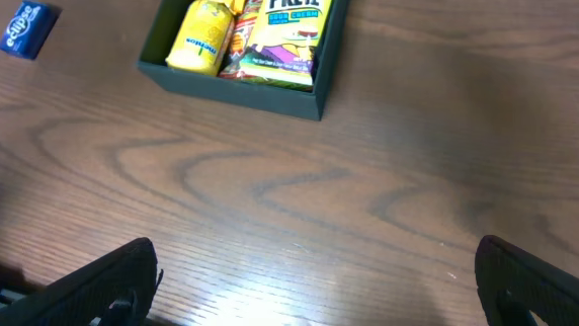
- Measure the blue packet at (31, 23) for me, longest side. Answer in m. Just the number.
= 0.08
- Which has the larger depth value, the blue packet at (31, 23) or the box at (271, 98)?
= blue packet
